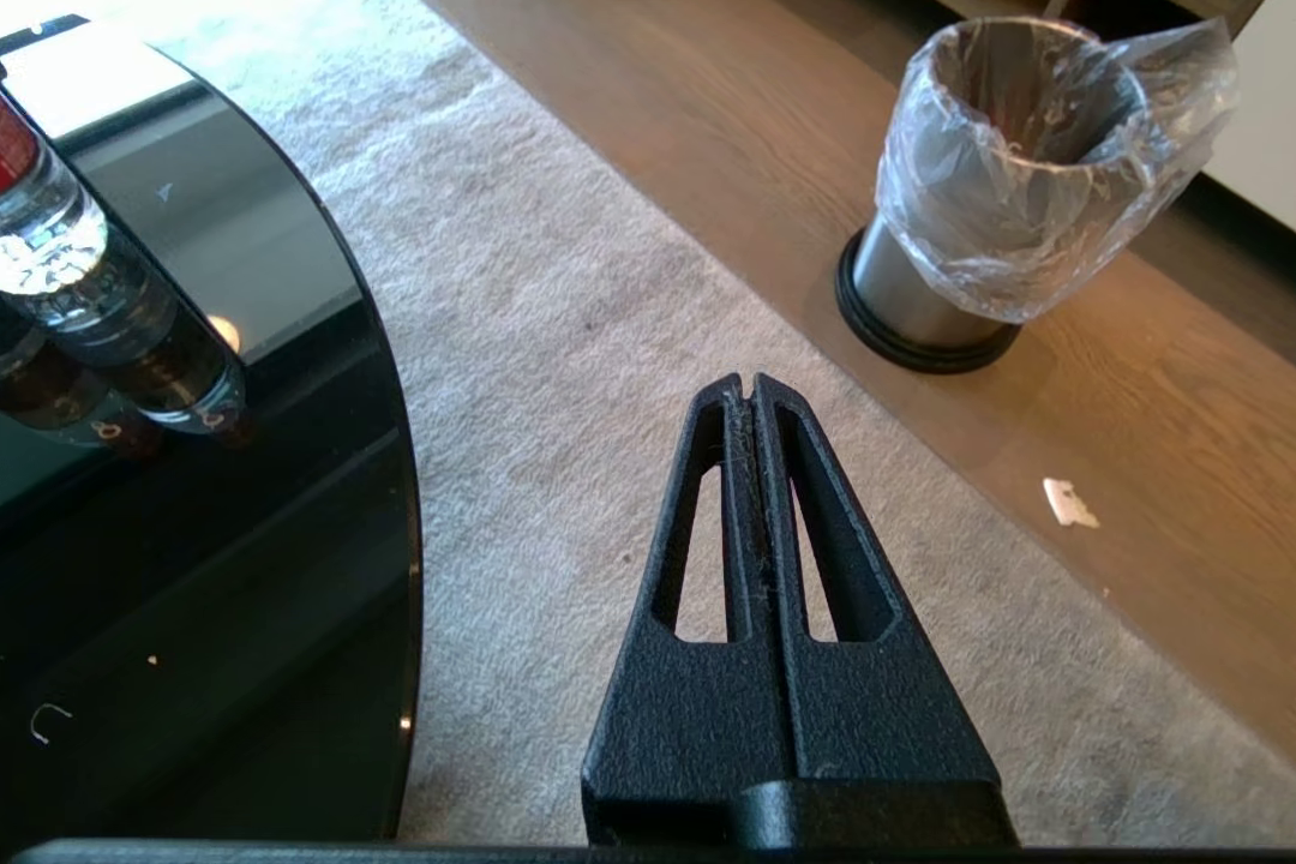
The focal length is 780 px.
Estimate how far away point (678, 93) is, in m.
1.098
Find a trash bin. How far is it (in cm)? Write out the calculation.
Location: (990, 192)
Opposite edges: (918, 53), (1113, 255)
Size in the image = √((1113 - 918)² + (255 - 53)²) = 281 px
Real size ≈ 24.6 cm
Distance = focal length · real size / size in the image = 780 · 24.6 / 281 = 68.3 cm
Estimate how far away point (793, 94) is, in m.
1.112
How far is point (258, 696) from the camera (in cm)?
30.2
